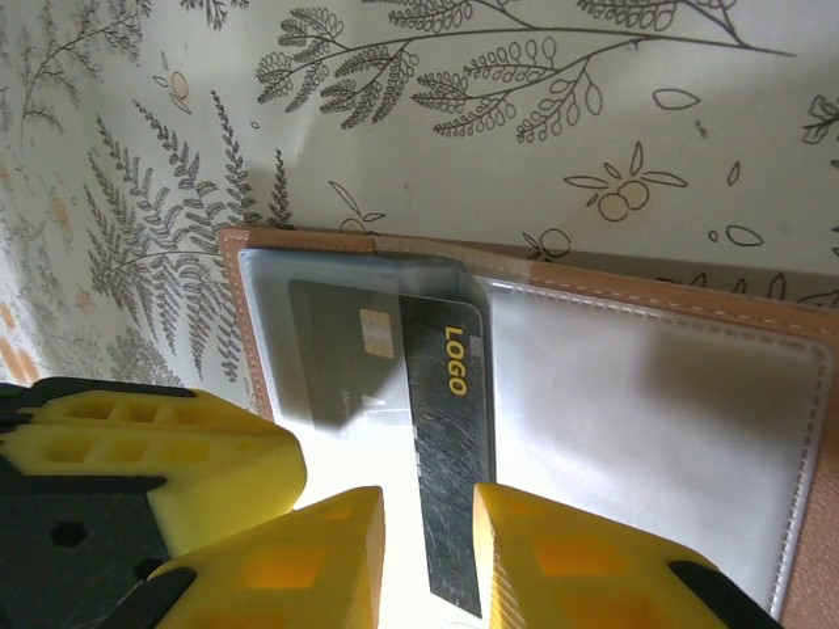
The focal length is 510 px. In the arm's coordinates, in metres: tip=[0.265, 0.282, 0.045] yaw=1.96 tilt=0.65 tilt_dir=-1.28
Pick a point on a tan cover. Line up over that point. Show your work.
Tan cover: at (810, 608)
Spot straight below the gripper: (488, 450)
Offset right in the picture ≈ 0.057 m
Offset up in the picture ≈ -0.004 m
Picture right, in the arm's axes = (cos(yaw), sin(yaw)) = (cos(1.96), sin(1.96)) = (-0.379, 0.925)
Picture up, in the arm's axes = (-sin(yaw), cos(yaw)) = (-0.925, -0.379)
Move = offset right × picture right + offset up × picture up = 0.057 × (-0.379, 0.925) + (-0.004) × (-0.925, -0.379) = (-0.018, 0.054) m
New position = tip + move = (0.265, 0.282) + (-0.018, 0.054) = (0.247, 0.336) m
Length of the move = √((-0.018)² + 0.054²) = 0.057 m
Lined up to begin with (within 0.02 m)? 0.057 ≥ 0.02, so no
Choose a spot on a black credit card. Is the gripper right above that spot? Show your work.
Black credit card: at (441, 330)
Spot straight below the gripper: (488, 450)
Offset right in the picture ≈ -0.012 m
Offset up in the picture ≈ 0.026 m
Picture right, in the arm's axes = (cos(yaw), sin(yaw)) = (cos(1.96), sin(1.96)) = (-0.379, 0.925)
Picture up, in the arm's axes = (-sin(yaw), cos(yaw)) = (-0.925, -0.379)
Move = offset right × picture right + offset up × picture up = -0.012 × (-0.379, 0.925) + 0.026 × (-0.925, -0.379) = (-0.020, -0.021) m
New position = tip + move = (0.265, 0.282) + (-0.020, -0.021) = (0.245, 0.261) m
Length of the move = √((-0.020)² + (-0.021)²) = 0.029 m
Lined up (within 0.02 m)? 0.029 ≥ 0.02, so no
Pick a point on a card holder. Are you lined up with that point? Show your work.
Card holder: at (669, 409)
Spot straight below the gripper: (488, 450)
Offset right in the picture ≈ 0.033 m
Offset up in the picture ≈ 0.023 m
Picture right, in the arm's axes = (cos(yaw), sin(yaw)) = (cos(1.96), sin(1.96)) = (-0.379, 0.925)
Picture up, in the arm's axes = (-sin(yaw), cos(yaw)) = (-0.925, -0.379)
Move = offset right × picture right + offset up × picture up = 0.033 × (-0.379, 0.925) + 0.023 × (-0.925, -0.379) = (-0.034, 0.022) m
New position = tip + move = (0.265, 0.282) + (-0.034, 0.022) = (0.231, 0.304) m
Length of the move = √((-0.034)² + 0.022²) = 0.040 m
Lined up (within 0.02 m)? 0.040 ≥ 0.02, so no
